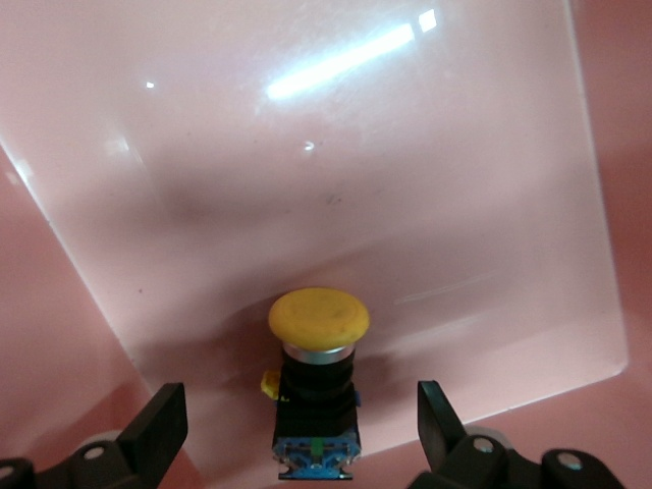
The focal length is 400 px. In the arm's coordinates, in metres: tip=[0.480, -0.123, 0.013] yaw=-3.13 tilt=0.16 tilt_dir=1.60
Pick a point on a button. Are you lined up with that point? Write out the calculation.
Button: pixel (317, 380)
Spot straight below the gripper: (302, 389)
Error right in the picture ~ 0.007 m
Error up in the picture ~ 0.008 m
Picture right, in the arm's axes = (cos(yaw), sin(yaw)) = (cos(-3.13), sin(-3.13)) = (-1.000, -0.012)
Picture up, in the arm's axes = (-sin(yaw), cos(yaw)) = (0.012, -1.000)
Move = error right * picture right + error up * picture up = 0.007 * (-1.000, -0.012) + 0.008 * (0.012, -1.000) = (-0.007, -0.008) m
Goal = tip + move = (0.480, -0.123) + (-0.007, -0.008) = (0.473, -0.131) m
Distance to move = sqrt((-0.007)**2 + (-0.008)**2) = 0.011 m
Lined up (within 0.02 m)? 0.011 < 0.02, so yes
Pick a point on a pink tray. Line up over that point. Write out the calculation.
Pink tray: pixel (358, 153)
Spot straight below the gripper: (302, 389)
Error right in the picture ~ 0.025 m
Error up in the picture ~ 0.095 m
Picture right, in the arm's axes = (cos(yaw), sin(yaw)) = (cos(-3.13), sin(-3.13)) = (-1.000, -0.012)
Picture up, in the arm's axes = (-sin(yaw), cos(yaw)) = (0.012, -1.000)
Move = error right * picture right + error up * picture up = 0.025 * (-1.000, -0.012) + 0.095 * (0.012, -1.000) = (-0.024, -0.095) m
Goal = tip + move = (0.480, -0.123) + (-0.024, -0.095) = (0.456, -0.218) m
Distance to move = sqrt((-0.024)**2 + (-0.095)**2) = 0.098 m
Lined up before moving (within 0.02 m)? 0.098 >= 0.02, so no
